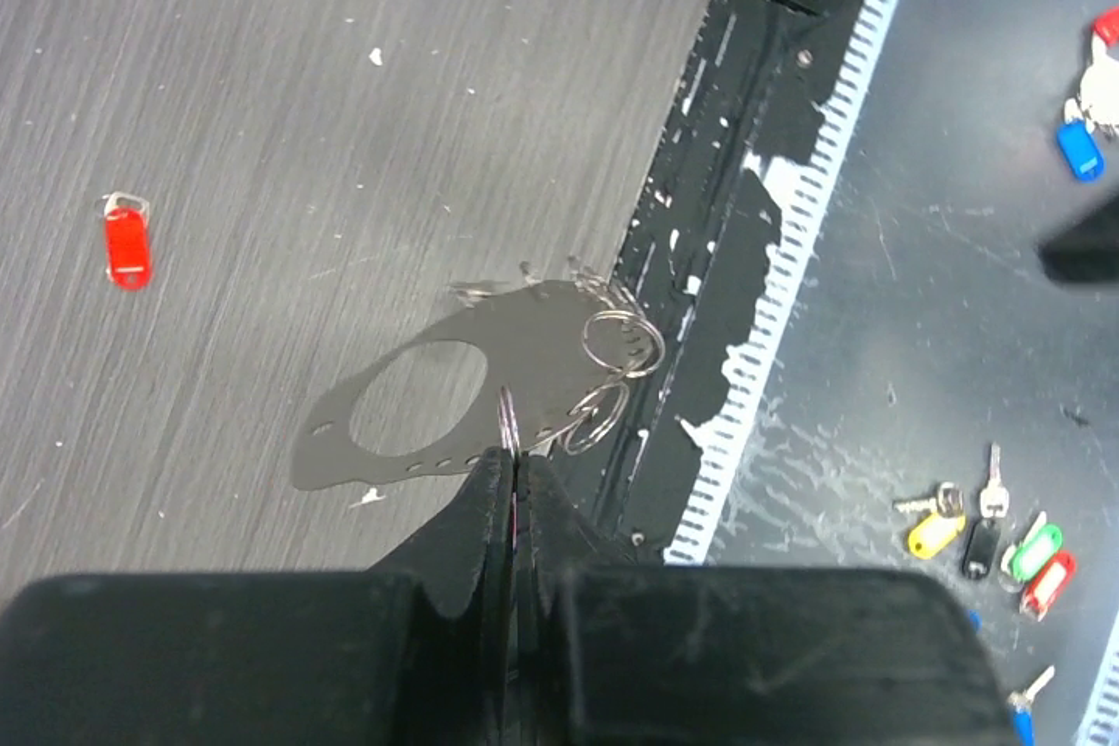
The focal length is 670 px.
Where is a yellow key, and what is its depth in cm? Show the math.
Position in the image: (936, 529)
Opposite edges: (911, 552), (954, 516)
Size in the image = √((954 - 911)² + (552 - 516)²) = 56 px
Actual size ≈ 4.1 cm
Depth = focal length · actual size / size in the image = 670 · 4.1 / 56 = 49.1 cm
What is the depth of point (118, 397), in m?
0.406
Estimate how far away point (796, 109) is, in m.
0.463
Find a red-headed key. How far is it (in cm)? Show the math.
Position in the image: (126, 209)
Opposite edges: (125, 194), (129, 289)
Size in the image = √((129 - 125)² + (289 - 194)²) = 95 px
Actual size ≈ 5.8 cm
Depth = focal length · actual size / size in the image = 670 · 5.8 / 95 = 40.9 cm
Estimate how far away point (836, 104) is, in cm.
46.8
